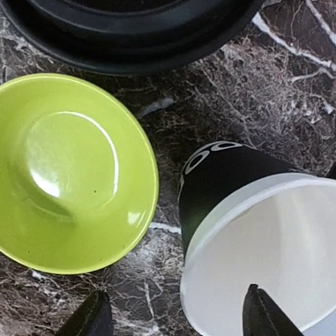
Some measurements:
Measure how far the lime-green bowl located at 57,172 and the spot at 94,138 are from each other.
35 mm
How far does the lime-green bowl located at 57,172 lie from the point of view of this shot?
187 mm
closer one? the spot at 236,151 / the spot at 309,146
the spot at 236,151
Which is closer to where the photo was taken from, the spot at 46,56 or the spot at 315,102?
the spot at 46,56
What depth does the camera see the spot at 94,138 at?
180 mm
